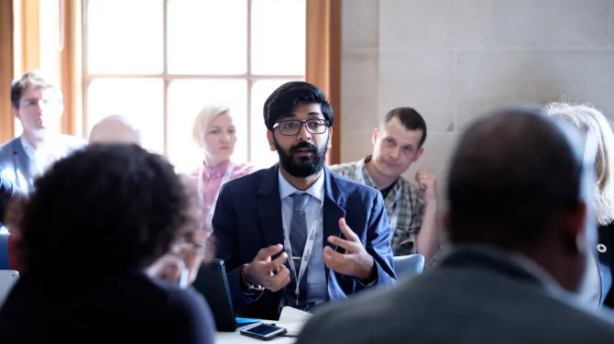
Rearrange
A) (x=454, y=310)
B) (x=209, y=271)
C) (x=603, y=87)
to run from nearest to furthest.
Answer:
1. (x=454, y=310)
2. (x=209, y=271)
3. (x=603, y=87)

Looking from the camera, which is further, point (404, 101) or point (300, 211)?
point (404, 101)

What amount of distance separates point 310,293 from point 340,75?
301 cm

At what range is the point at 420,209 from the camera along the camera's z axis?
7445 mm

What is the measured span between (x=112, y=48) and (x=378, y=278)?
423 centimetres

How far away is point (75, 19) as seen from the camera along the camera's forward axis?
341 inches

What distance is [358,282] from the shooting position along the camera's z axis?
197 inches

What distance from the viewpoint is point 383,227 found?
5.40 meters

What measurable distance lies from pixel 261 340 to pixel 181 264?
1511 millimetres

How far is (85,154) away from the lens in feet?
7.66

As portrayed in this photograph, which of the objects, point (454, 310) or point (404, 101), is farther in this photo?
point (404, 101)

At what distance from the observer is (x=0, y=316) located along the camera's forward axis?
2262 mm

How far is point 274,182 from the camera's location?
5363 millimetres

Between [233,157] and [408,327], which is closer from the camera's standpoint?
[408,327]

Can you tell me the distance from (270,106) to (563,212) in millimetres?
3646

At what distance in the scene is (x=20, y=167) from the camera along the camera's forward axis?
7.39 metres

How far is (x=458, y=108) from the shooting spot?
25.2 ft

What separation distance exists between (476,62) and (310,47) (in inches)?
39.5

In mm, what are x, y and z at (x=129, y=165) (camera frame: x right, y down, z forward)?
(-287, -10, 2318)

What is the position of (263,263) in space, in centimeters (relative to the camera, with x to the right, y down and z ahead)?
(-14, 29, 459)

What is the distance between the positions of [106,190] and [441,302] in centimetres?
73

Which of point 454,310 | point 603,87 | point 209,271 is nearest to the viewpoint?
point 454,310

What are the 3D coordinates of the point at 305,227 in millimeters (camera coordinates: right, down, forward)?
(-5, 203, 5195)
